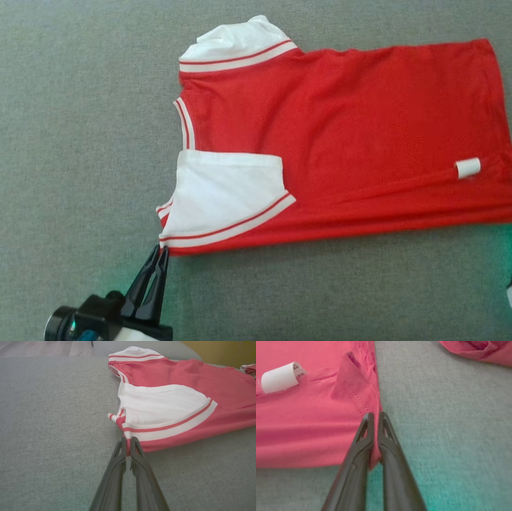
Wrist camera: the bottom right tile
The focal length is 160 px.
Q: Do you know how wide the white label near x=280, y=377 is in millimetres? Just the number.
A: 18
